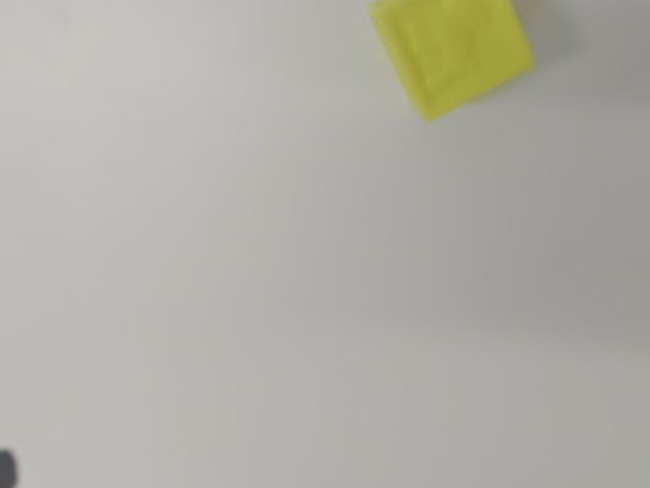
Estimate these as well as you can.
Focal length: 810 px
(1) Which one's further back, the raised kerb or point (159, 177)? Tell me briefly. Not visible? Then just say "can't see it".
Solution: can't see it
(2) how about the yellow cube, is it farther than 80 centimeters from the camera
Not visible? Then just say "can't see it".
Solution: no
